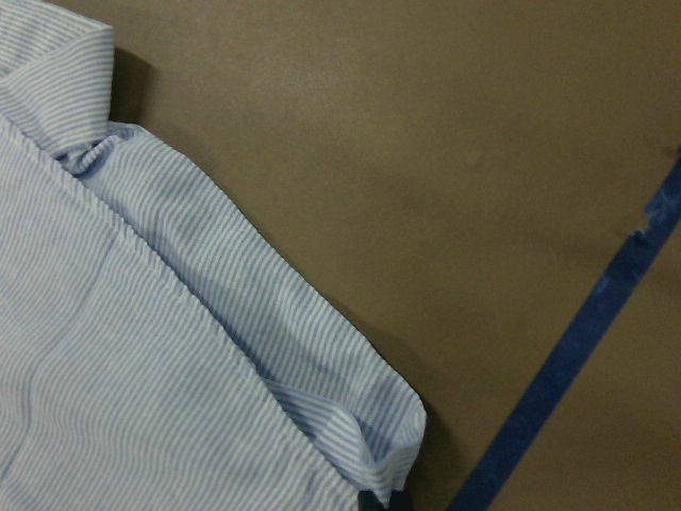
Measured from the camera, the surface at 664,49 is 16.0cm away.
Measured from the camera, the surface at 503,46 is 17.5cm away.
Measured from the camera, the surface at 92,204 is 20.7cm away.
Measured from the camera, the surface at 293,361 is 18.7cm away.
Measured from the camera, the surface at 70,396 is 19.8cm away.
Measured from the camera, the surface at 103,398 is 19.3cm away.
